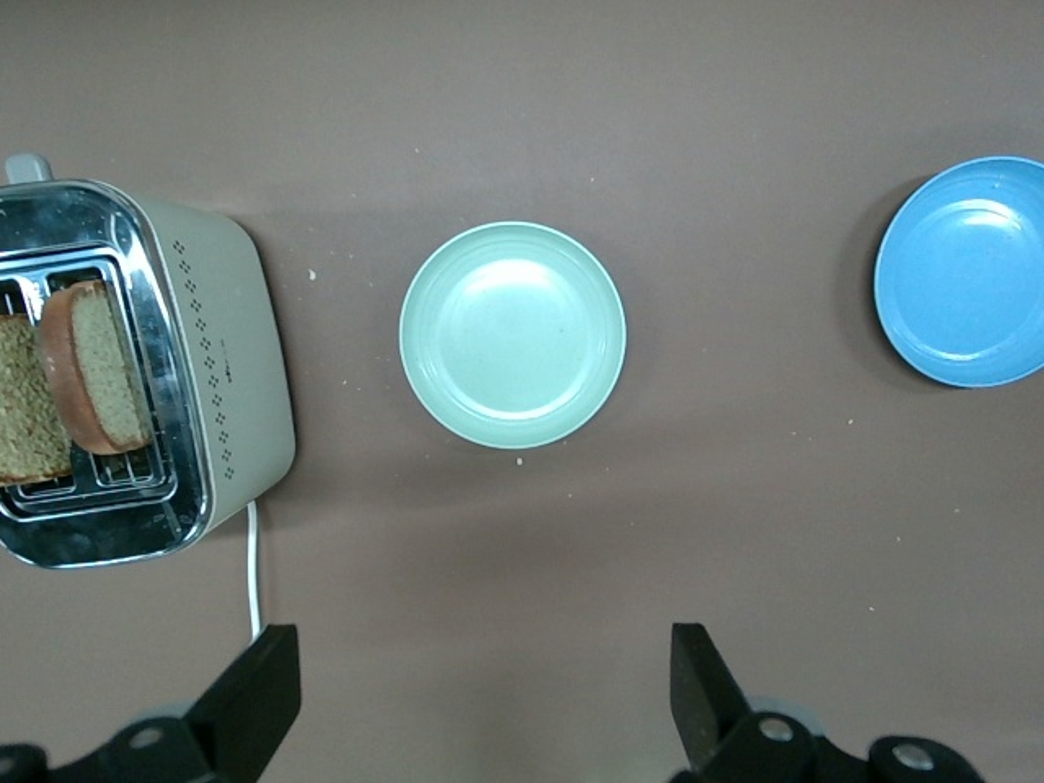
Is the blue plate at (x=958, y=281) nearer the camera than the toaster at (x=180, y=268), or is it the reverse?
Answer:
The toaster
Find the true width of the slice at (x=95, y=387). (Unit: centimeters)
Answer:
4.8 centimeters
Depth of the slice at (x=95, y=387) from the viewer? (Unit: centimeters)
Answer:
36.4 centimeters
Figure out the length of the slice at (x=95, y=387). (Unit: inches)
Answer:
3.9 inches
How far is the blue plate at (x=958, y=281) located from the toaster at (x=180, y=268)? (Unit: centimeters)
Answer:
63.6 centimeters
